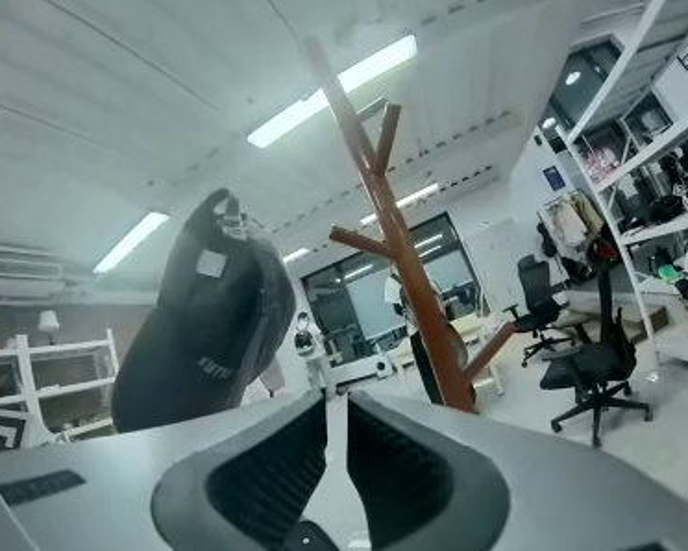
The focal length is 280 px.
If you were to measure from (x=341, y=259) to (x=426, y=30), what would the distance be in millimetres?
4118

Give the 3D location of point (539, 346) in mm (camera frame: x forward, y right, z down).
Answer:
(2926, 2320, 875)

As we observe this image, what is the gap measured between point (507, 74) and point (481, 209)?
2.821 m

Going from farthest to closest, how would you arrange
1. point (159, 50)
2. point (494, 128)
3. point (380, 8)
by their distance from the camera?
point (494, 128), point (380, 8), point (159, 50)

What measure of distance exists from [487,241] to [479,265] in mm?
440

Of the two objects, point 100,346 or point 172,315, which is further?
point 100,346

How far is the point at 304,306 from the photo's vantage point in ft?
17.734

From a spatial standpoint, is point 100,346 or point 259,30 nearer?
point 259,30

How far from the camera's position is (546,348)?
286.1 centimetres

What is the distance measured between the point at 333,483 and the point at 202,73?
3267 mm

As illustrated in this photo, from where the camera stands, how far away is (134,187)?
2027 mm

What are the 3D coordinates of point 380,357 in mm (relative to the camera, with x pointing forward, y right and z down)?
(5259, 691, 1583)

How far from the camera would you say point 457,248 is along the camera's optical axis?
16.475 ft

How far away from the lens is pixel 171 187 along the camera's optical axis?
7.377ft

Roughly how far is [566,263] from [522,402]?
131.42 inches

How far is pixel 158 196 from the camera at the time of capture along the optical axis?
2.286 m

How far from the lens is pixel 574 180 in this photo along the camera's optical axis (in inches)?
170.10

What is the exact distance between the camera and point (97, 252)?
2.648m

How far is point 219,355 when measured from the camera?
0.830 feet

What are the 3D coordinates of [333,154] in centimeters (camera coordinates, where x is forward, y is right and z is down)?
(274.5, -10.3, -126.3)

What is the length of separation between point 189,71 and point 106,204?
1.588 meters

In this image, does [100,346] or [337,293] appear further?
[337,293]

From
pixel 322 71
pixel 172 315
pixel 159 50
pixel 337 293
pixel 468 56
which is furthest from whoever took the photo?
pixel 337 293
